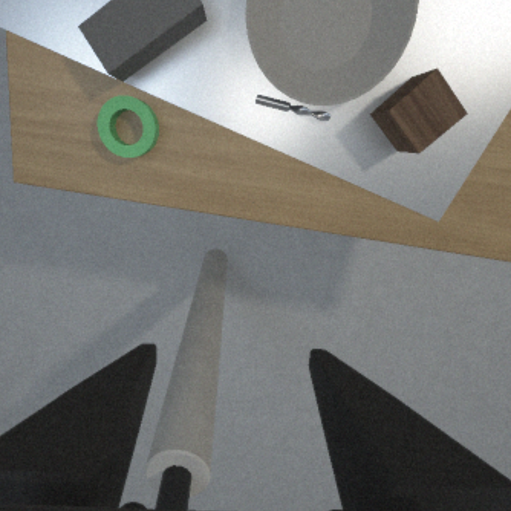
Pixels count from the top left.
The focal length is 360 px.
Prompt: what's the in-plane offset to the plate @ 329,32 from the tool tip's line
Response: 8.4 centimetres right, 15.6 centimetres up

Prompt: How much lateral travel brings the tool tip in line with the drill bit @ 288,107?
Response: 5.1 centimetres right

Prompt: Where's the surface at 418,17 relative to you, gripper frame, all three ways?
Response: 16.2 centimetres right, 16.8 centimetres up, 27.1 centimetres forward

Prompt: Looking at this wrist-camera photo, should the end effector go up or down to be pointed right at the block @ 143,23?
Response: up

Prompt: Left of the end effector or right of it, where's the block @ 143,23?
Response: left

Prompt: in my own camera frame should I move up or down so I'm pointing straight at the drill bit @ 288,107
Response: up

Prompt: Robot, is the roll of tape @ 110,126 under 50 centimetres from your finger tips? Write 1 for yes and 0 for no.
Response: 1

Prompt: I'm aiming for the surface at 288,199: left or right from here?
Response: right

